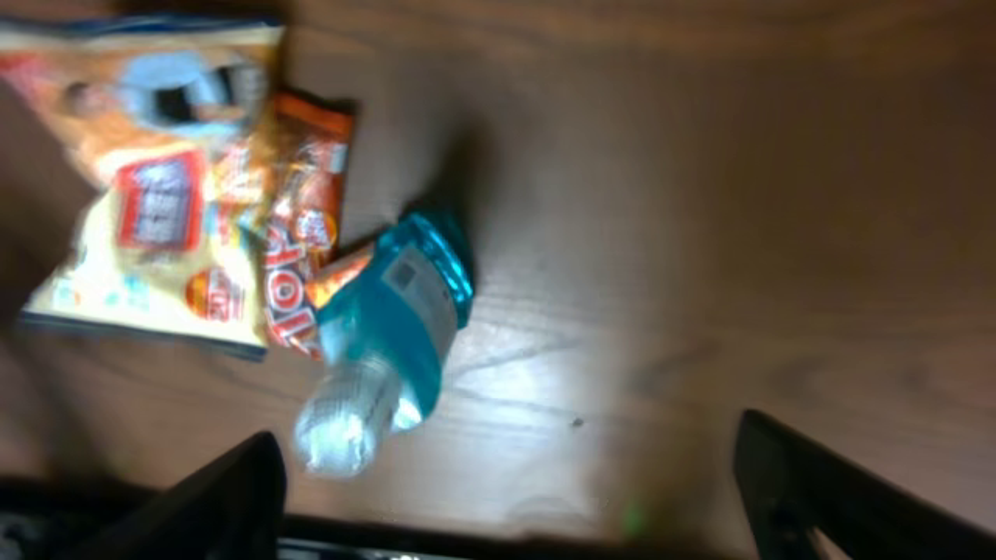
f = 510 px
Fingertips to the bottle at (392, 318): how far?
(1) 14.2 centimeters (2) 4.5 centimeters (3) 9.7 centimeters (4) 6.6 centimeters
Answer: (1) 14.2 centimeters
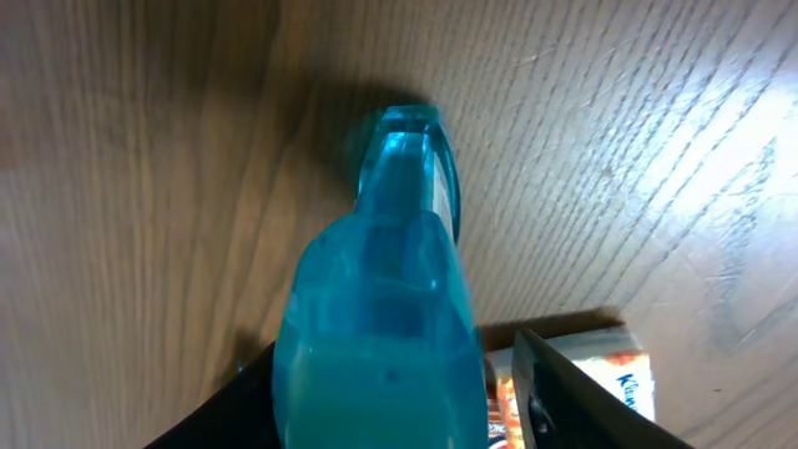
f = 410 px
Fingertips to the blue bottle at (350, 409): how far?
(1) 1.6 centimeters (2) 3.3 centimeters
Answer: (2) 3.3 centimeters
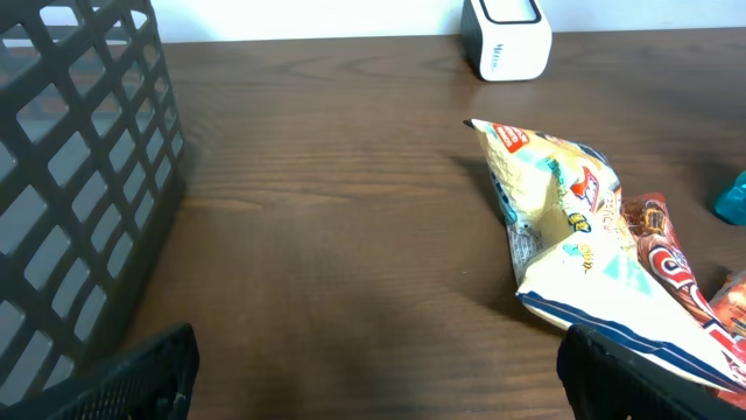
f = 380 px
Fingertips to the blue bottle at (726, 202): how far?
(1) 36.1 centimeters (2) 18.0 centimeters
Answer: (1) 36.1 centimeters
